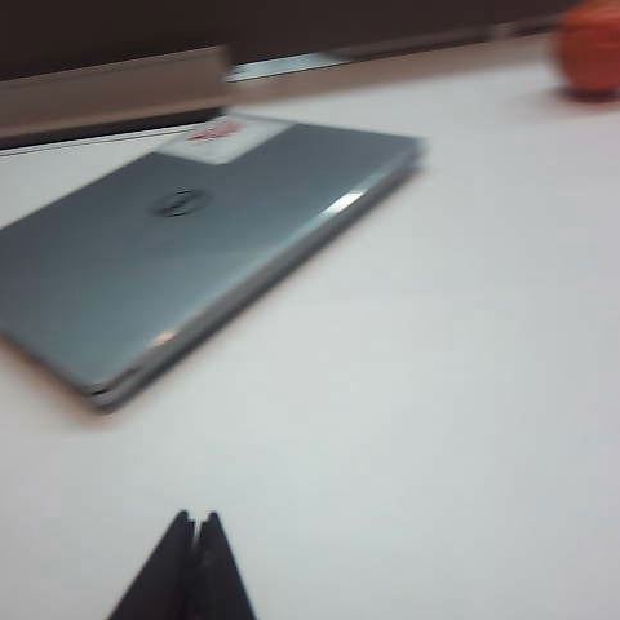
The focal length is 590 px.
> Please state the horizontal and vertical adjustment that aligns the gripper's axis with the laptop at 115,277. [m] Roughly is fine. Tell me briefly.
You'd move 0.08 m to the left and 0.09 m down.
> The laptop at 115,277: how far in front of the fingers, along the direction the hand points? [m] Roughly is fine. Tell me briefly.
Looks like 0.26 m.
